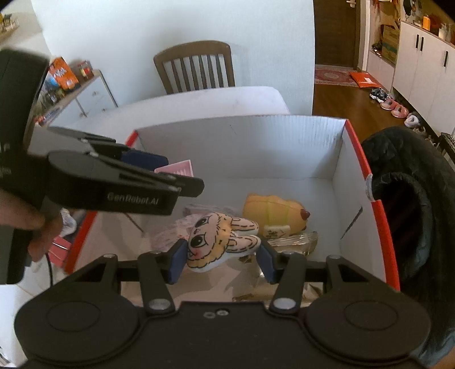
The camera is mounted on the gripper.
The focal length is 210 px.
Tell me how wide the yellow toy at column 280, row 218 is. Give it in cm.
4.6cm.
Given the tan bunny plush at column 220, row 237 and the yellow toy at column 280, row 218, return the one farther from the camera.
The yellow toy.
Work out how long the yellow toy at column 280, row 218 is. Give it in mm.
75mm.
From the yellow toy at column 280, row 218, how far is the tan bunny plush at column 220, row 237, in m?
0.113m.
